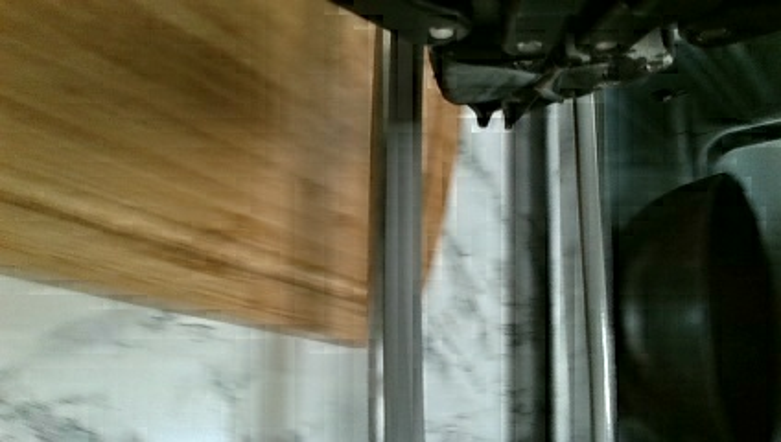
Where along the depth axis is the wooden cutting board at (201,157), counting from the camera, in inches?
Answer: 7.1
